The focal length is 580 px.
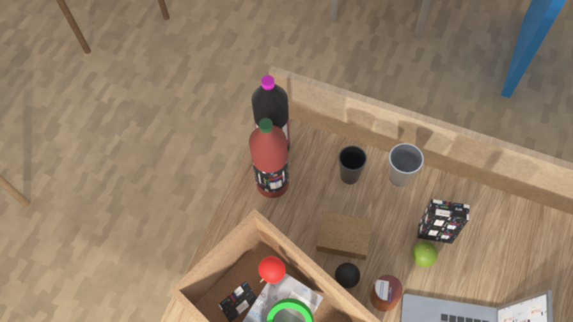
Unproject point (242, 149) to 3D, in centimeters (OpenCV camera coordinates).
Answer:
(-17.8, -4.7, 230.3)

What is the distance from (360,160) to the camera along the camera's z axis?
1491 mm

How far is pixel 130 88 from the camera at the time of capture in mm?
2451

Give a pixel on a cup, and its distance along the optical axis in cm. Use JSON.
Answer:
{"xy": [404, 162], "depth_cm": 152.2}

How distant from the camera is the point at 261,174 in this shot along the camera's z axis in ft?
4.577

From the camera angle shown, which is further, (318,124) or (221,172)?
(221,172)

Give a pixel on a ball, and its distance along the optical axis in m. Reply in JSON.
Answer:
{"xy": [347, 275], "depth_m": 1.356}

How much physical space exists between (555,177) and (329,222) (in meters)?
0.592

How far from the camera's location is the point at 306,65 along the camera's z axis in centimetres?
248.0

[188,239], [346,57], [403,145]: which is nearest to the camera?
[403,145]

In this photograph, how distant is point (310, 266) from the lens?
49.49 inches

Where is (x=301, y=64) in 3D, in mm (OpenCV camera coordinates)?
(65, -415, 2482)

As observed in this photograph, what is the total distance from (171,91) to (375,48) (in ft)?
2.950

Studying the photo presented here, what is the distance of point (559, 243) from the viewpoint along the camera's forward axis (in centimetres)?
144.0

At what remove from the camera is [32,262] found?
2114 mm

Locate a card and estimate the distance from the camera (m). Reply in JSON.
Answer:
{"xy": [238, 301], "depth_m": 1.327}

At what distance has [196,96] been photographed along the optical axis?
2.424 metres

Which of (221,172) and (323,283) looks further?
(221,172)

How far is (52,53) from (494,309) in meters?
2.105

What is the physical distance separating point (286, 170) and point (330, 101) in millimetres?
270
